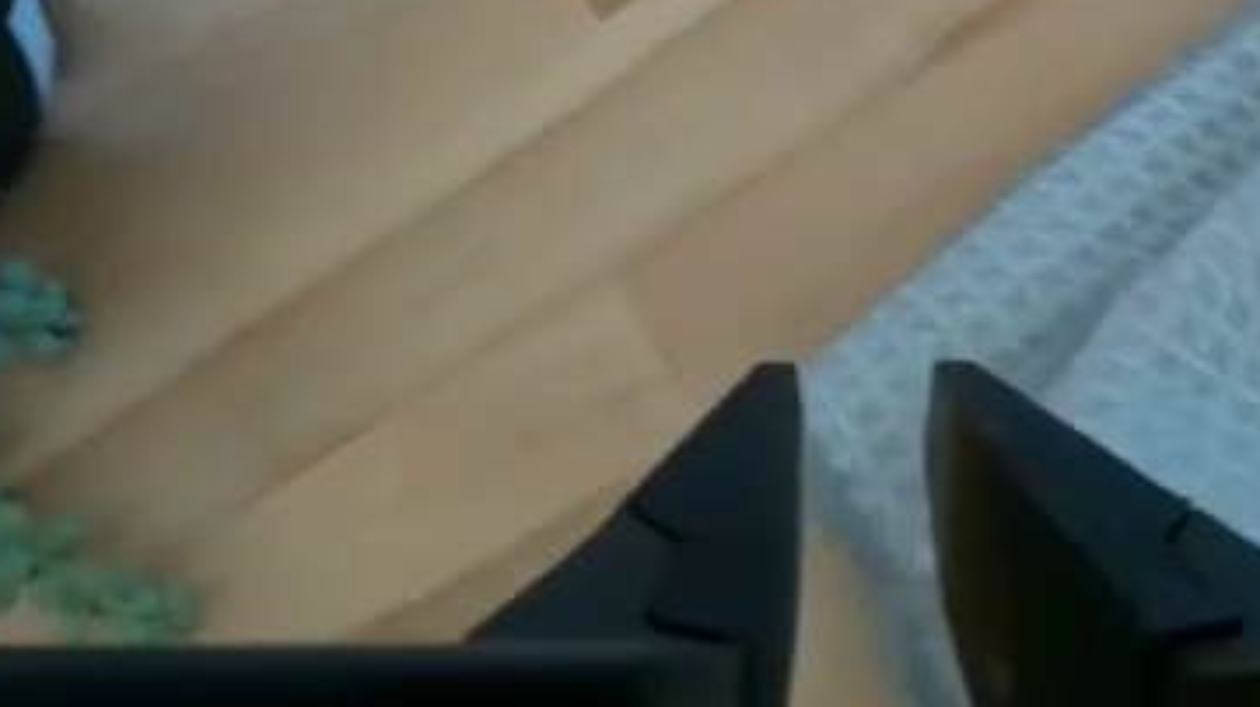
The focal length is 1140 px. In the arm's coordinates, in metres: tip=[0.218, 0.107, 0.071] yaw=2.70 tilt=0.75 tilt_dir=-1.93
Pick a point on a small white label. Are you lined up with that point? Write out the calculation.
Small white label: pixel (26, 15)
Where the gripper would land if lowered straight down: (849, 542)
Error right in the picture: about -0.156 m
Error up in the picture: about 0.098 m
Picture right, in the arm's axes = (cos(yaw), sin(yaw)) = (cos(2.70), sin(2.70)) = (-0.904, 0.427)
Picture up, in the arm's axes = (-sin(yaw), cos(yaw)) = (-0.427, -0.904)
Move = error right * picture right + error up * picture up = -0.156 * (-0.904, 0.427) + 0.098 * (-0.427, -0.904) = (0.099, -0.155) m
Target = tip + move = (0.218, 0.107) + (0.099, -0.155) = (0.317, -0.048) m
Distance to move = sqrt(0.099^2 + (-0.155)^2) = 0.184 m
Lined up (within 0.02 m)? 0.184 >= 0.02, so no
